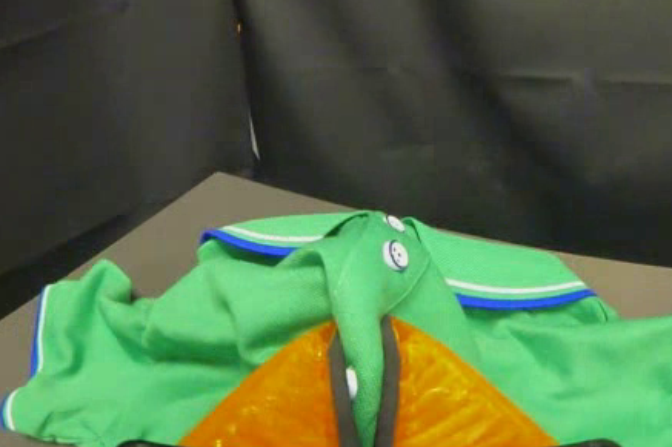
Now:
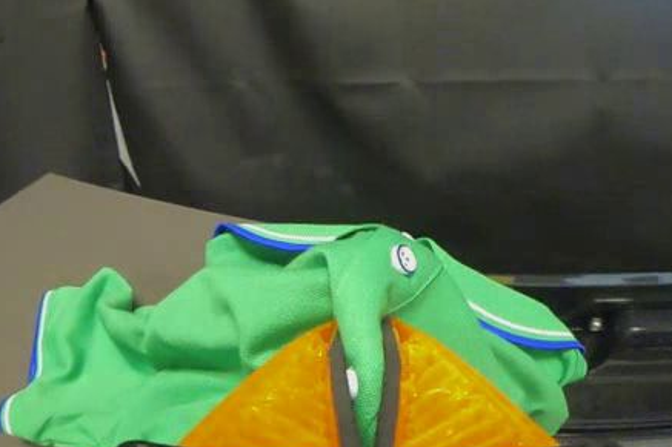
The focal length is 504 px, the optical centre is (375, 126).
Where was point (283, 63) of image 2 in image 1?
[448, 51]
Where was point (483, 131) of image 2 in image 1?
[655, 137]
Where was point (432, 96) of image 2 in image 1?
[607, 96]
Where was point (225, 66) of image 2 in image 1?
[380, 51]
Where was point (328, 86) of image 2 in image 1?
[495, 79]
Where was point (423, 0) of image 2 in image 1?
out of view
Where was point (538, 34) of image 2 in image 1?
out of view
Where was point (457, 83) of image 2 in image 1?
[635, 85]
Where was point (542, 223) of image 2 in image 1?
out of view
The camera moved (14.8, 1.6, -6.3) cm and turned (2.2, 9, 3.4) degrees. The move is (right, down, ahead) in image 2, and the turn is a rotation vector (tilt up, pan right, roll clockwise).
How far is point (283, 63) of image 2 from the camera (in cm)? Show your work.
Same point in image 1: (448, 51)
Lens distortion: too large to triangulate
Depth ≈ 88.6 cm
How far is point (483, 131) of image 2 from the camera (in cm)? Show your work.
Same point in image 1: (655, 137)
Lens distortion: too large to triangulate
Depth ≈ 84.2 cm
